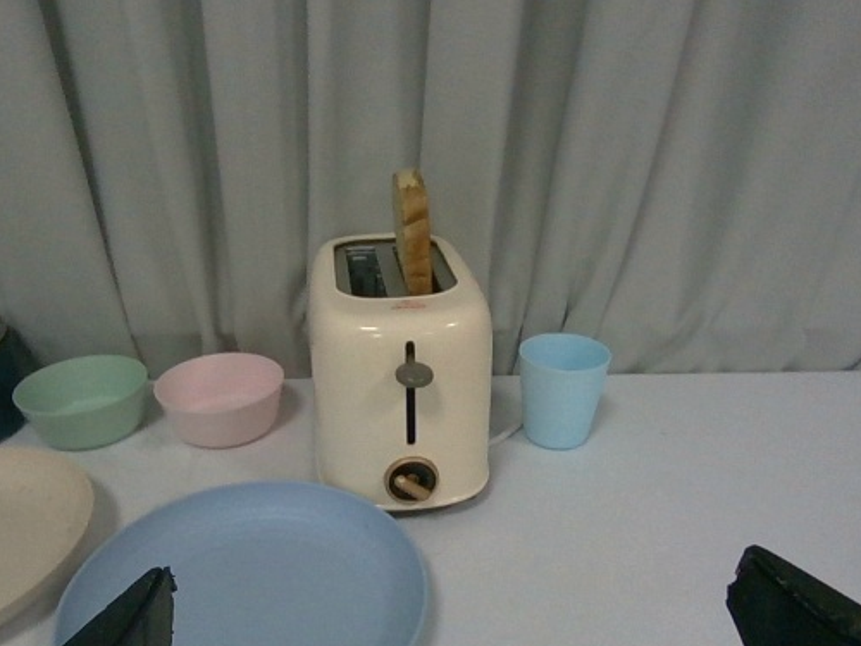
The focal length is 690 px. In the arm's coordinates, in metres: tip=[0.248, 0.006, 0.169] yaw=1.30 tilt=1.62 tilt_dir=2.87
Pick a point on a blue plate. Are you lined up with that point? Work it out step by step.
Blue plate: at (302, 598)
Spot straight below the gripper: below the picture
Offset right in the picture ≈ -0.061 m
Offset up in the picture ≈ 0.264 m
Picture right, in the arm's axes = (cos(yaw), sin(yaw)) = (cos(1.30), sin(1.30)) = (0.267, 0.964)
Picture up, in the arm's axes = (-sin(yaw), cos(yaw)) = (-0.964, 0.267)
Move = offset right × picture right + offset up × picture up = -0.061 × (0.267, 0.964) + 0.264 × (-0.964, 0.267) = (-0.271, 0.012) m
Goal = tip + move = (0.248, 0.006) + (-0.271, 0.012) = (-0.023, 0.018) m
Distance to move = √((-0.271)² + 0.012²) = 0.271 m
Lined up (within 0.02 m)? 0.271 ≥ 0.02, so no
